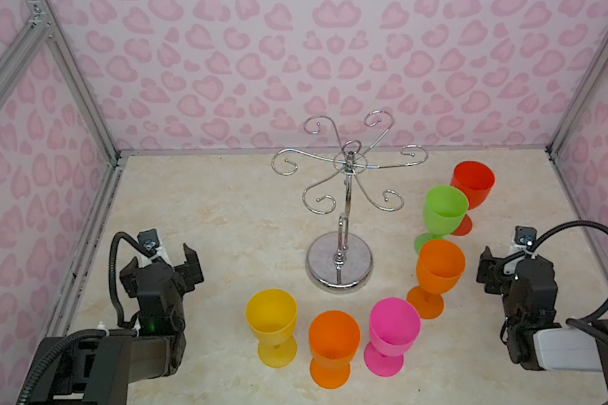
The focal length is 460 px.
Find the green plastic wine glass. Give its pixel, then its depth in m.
(446, 207), 0.968 m
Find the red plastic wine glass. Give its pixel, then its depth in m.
(476, 179), 0.957 m
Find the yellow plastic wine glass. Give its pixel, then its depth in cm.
(272, 315), 82.6 cm
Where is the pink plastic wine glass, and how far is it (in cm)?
(394, 328), 78.5 cm
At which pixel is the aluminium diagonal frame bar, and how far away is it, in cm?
(35, 30), 89.9 cm
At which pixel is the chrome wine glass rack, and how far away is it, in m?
(341, 261), 0.998 m
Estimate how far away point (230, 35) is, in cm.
101.2
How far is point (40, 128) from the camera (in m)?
0.970
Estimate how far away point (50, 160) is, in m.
1.003
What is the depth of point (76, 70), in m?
1.048
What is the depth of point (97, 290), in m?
1.015
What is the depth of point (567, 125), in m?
1.187
